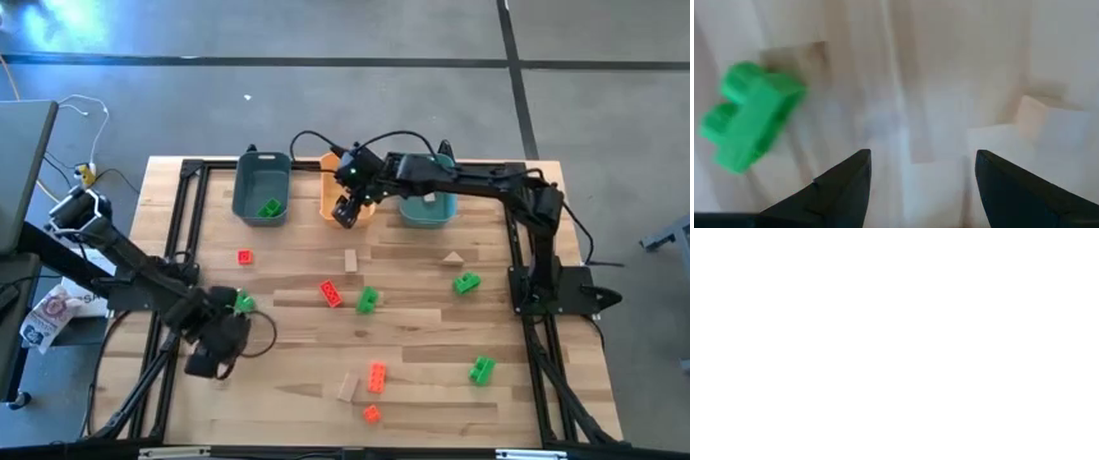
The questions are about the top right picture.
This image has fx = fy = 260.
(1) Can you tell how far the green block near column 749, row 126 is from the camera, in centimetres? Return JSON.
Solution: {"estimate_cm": 15.4}
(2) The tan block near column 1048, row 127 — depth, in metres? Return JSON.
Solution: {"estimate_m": 0.189}
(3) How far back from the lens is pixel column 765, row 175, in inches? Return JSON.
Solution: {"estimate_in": 7.8}
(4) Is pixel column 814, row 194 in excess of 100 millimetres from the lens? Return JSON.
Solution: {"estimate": false}
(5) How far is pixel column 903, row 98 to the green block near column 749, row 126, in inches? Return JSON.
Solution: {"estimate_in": 3.8}
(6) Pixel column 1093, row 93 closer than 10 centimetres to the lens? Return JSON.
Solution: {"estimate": false}
